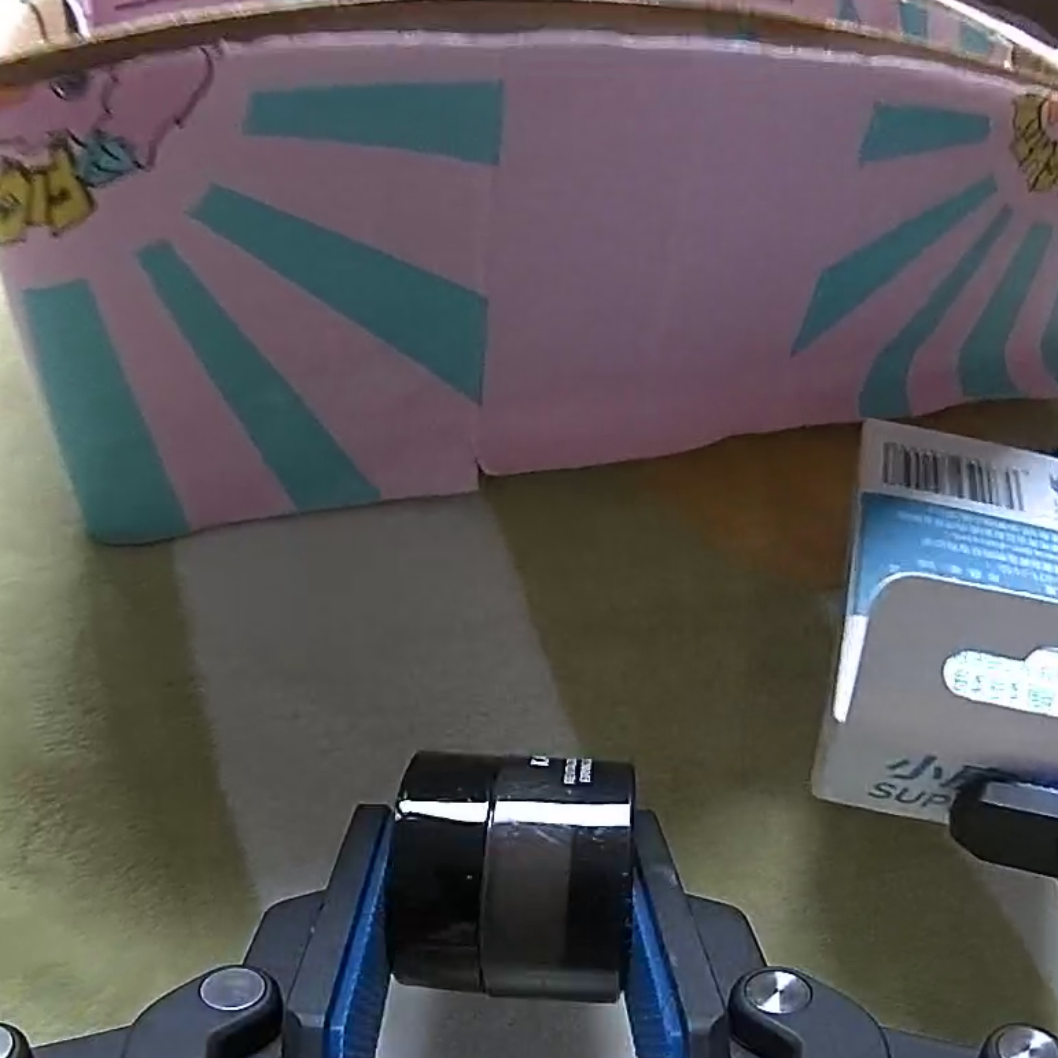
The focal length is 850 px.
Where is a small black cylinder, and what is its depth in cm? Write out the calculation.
Pixel: (508, 892)
Edge pixels: (389, 868), (631, 881)
Apparent size = √((631 − 389)² + (881 − 868)²) = 242 px
Physical size ≈ 3.1 cm
Distance from the camera = focal length × physical size ÷ apparent size = 850 × 3.1 ÷ 242 = 10.9 cm
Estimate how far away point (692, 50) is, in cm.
11.5
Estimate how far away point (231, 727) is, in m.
0.150
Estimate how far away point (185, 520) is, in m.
0.167
